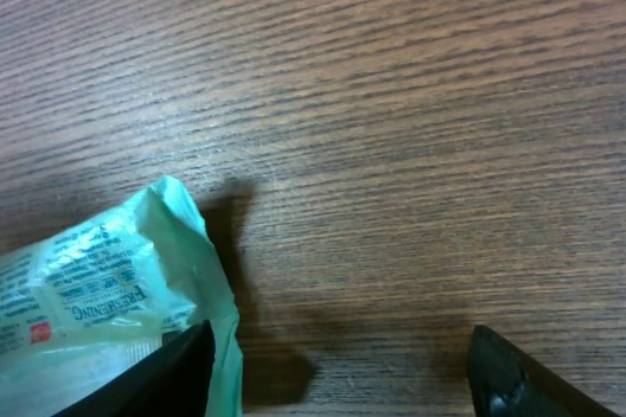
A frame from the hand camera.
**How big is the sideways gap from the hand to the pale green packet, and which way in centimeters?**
6.6 left

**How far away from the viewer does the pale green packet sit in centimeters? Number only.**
9.5

